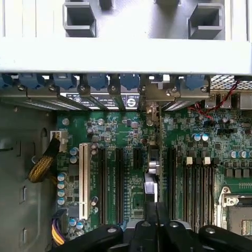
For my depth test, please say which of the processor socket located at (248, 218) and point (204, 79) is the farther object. The processor socket located at (248, 218)
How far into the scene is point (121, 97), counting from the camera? 0.155 m
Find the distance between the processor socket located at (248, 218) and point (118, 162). 0.172 m
